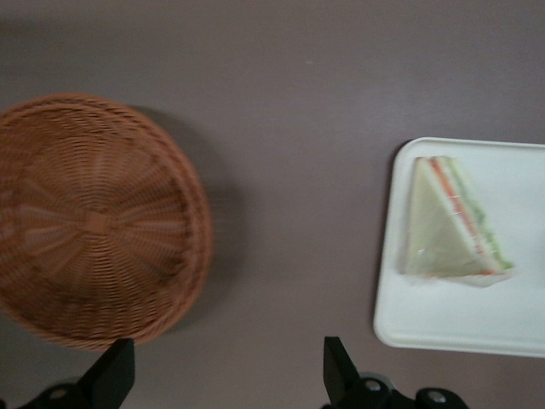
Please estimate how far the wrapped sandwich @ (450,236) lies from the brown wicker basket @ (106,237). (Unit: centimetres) roughly 40.8 centimetres
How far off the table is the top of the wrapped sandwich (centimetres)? roughly 9.6 centimetres
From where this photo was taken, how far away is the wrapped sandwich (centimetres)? roughly 35.8 centimetres
